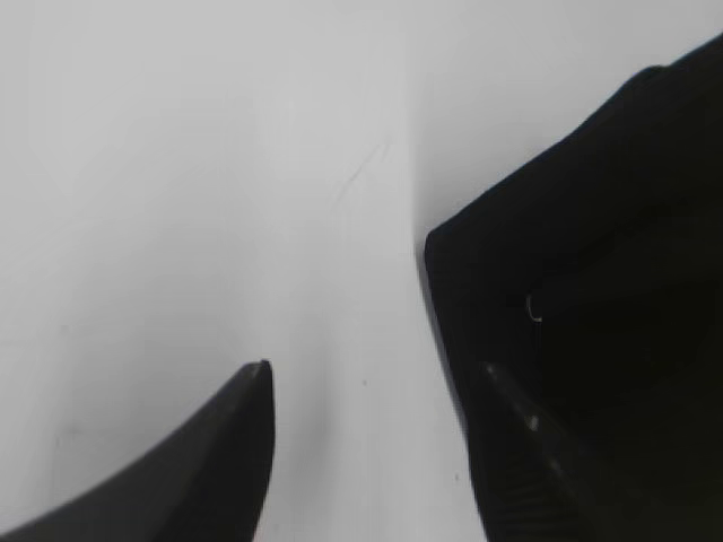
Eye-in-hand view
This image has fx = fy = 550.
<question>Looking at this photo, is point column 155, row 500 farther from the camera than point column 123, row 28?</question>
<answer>no</answer>
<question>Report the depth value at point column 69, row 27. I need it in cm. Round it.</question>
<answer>It's 33 cm away.</answer>
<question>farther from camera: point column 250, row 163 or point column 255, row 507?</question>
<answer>Point column 250, row 163 lies farther out.</answer>
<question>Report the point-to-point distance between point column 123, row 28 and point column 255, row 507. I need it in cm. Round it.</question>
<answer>Estimated: 32 cm.</answer>
